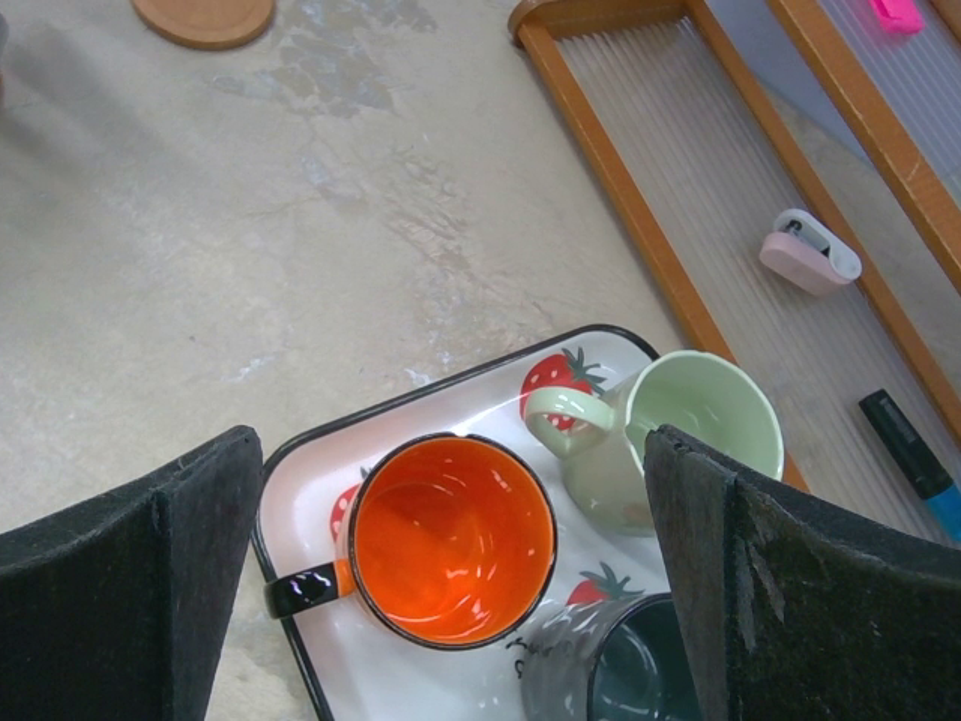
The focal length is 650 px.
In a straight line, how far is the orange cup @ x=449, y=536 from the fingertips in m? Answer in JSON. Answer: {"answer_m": 0.203}
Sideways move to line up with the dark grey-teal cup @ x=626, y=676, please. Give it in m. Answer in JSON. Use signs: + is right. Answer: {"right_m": 0.092}
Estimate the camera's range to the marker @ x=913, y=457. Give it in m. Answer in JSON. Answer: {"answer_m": 0.421}
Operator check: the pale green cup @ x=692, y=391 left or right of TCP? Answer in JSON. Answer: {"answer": "right"}
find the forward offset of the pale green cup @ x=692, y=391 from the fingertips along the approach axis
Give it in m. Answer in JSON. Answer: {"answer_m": 0.124}
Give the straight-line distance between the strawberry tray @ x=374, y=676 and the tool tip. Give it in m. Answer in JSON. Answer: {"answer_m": 0.220}
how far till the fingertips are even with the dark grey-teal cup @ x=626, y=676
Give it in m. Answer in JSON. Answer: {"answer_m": 0.008}
